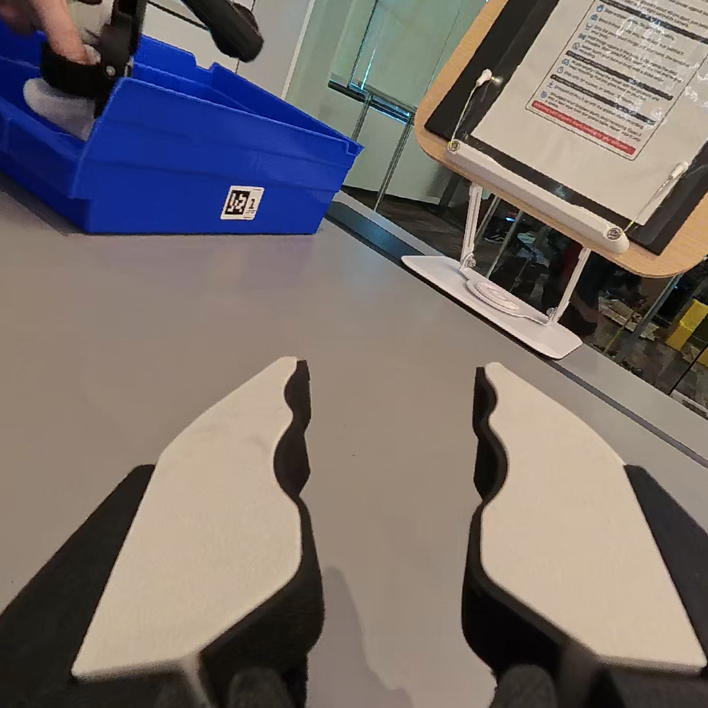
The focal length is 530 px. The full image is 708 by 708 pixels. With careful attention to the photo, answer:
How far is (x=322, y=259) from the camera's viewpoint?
52.8 cm

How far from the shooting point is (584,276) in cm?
381.8

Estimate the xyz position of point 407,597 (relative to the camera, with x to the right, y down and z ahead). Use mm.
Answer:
(24, 99, 205)

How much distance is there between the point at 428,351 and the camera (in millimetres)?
434

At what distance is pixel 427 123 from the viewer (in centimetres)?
59.7

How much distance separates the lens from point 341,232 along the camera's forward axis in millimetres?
645

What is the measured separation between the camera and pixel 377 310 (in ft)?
1.552

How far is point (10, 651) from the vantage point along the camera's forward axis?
0.065 meters

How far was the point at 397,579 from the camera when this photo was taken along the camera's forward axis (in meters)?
0.211

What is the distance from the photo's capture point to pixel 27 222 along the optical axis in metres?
0.355
